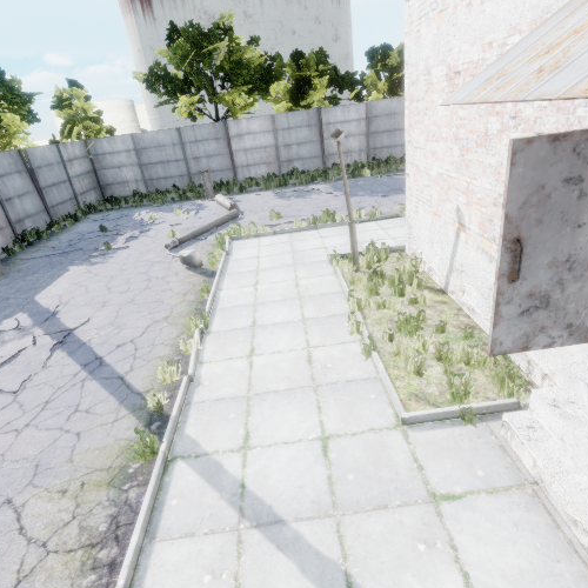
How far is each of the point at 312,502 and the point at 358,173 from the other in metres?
19.0

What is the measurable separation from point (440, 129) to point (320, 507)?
6.50 meters

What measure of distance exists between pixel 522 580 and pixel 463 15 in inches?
277

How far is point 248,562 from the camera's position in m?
3.65

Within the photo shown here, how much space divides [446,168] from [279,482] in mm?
5958

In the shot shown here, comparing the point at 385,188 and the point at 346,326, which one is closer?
the point at 346,326

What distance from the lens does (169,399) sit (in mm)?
5893

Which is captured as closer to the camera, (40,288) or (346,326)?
(346,326)

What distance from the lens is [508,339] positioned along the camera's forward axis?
391 cm

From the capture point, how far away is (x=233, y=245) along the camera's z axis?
12.4 metres

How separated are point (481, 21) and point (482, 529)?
6.28 metres

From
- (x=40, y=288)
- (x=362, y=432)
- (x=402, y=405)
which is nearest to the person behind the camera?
(x=362, y=432)

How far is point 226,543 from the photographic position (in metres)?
3.83

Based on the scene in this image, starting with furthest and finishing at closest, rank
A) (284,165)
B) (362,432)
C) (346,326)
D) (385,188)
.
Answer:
(284,165) → (385,188) → (346,326) → (362,432)

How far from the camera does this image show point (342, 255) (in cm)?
1011

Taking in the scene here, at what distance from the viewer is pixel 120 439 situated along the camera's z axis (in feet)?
17.3

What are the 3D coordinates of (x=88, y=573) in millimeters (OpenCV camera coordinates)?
(-1984, 2695, 3752)

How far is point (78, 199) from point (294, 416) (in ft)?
69.9

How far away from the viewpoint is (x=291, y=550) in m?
3.70

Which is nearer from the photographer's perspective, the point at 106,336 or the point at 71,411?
the point at 71,411

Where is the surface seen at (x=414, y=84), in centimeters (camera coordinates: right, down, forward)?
(254, -443, 775)

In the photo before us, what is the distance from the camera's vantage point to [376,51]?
25.4m

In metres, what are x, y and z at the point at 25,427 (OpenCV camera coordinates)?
(-4.03, 1.99, 5.73)
